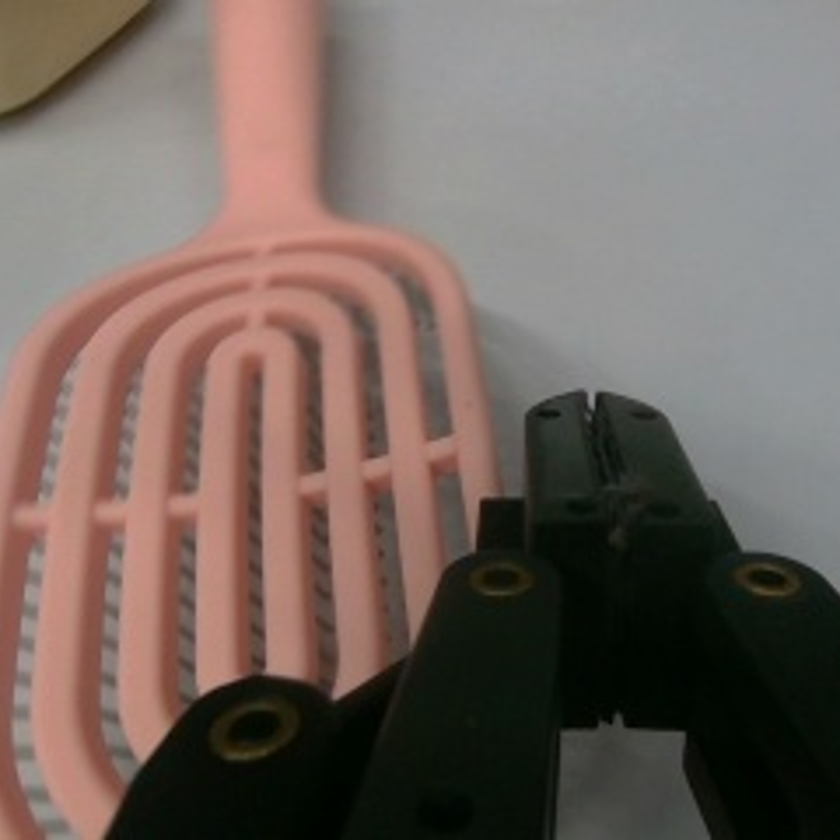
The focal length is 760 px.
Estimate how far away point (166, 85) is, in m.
0.203
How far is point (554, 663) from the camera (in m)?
0.061
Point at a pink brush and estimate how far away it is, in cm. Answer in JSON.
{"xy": [239, 463], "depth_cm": 11.3}
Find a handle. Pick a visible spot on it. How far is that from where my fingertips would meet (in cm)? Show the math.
Where the fingertips would meet: at (573, 463), depth ≈ 11.2 cm
Handle: at (281, 78), depth ≈ 16.7 cm
Forward = object depth − fingertip depth = 16.7 − 11.2 = 5.5 cm
Right of the fingertips ≈ -6.0 cm
Down from the fingertips ≈ -8.2 cm
Straight-line distance = √(forward² + right² + down²) = √(5.5² + (-6.0)² + (-8.2)²) = 11.6 cm
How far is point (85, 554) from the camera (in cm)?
9.9
